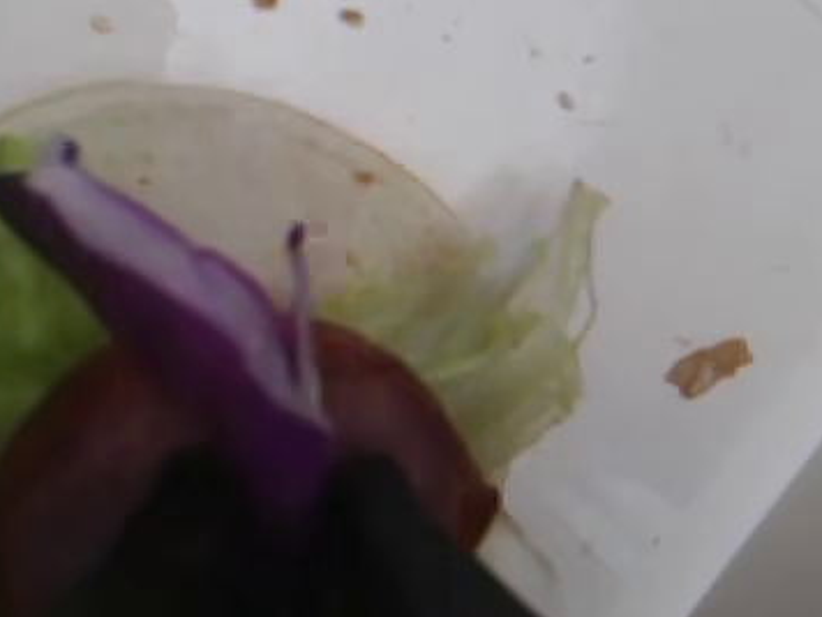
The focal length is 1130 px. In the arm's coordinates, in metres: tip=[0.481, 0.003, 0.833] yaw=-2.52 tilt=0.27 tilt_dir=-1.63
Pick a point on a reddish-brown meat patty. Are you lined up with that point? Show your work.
Reddish-brown meat patty: pixel (75, 470)
Spot straight below the gripper: (284, 538)
Offset right in the picture ~ -0.021 m
Offset up in the picture ~ 0.008 m
Picture right, in the arm's axes = (cos(yaw), sin(yaw)) = (cos(-2.52), sin(-2.52)) = (-0.813, -0.582)
Picture up, in the arm's axes = (-sin(yaw), cos(yaw)) = (0.582, -0.813)
Move = offset right * picture right + offset up * picture up = -0.021 * (-0.813, -0.582) + 0.008 * (0.582, -0.813) = (0.022, 0.006) m
Goal = tip + move = (0.481, 0.003) + (0.022, 0.006) = (0.503, 0.009) m
Length of the move = sqrt(0.022**2 + 0.006**2) = 0.023 m
Lined up (within 0.02 m)? 0.023 >= 0.02, so no
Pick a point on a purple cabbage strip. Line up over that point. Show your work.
Purple cabbage strip: pixel (192, 308)
Spot straight below the gripper: (284, 538)
Offset right in the picture ~ -0.010 m
Offset up in the picture ~ 0.026 m
Picture right, in the arm's axes = (cos(yaw), sin(yaw)) = (cos(-2.52), sin(-2.52)) = (-0.813, -0.582)
Picture up, in the arm's axes = (-sin(yaw), cos(yaw)) = (0.582, -0.813)
Move = offset right * picture right + offset up * picture up = -0.010 * (-0.813, -0.582) + 0.026 * (0.582, -0.813) = (0.023, -0.015) m
Goal = tip + move = (0.481, 0.003) + (0.023, -0.015) = (0.504, -0.012) m
Length of the move = sqrt(0.023**2 + (-0.015)**2) = 0.027 m
Lined up before moving (within 0.02 m)? 0.027 >= 0.02, so no
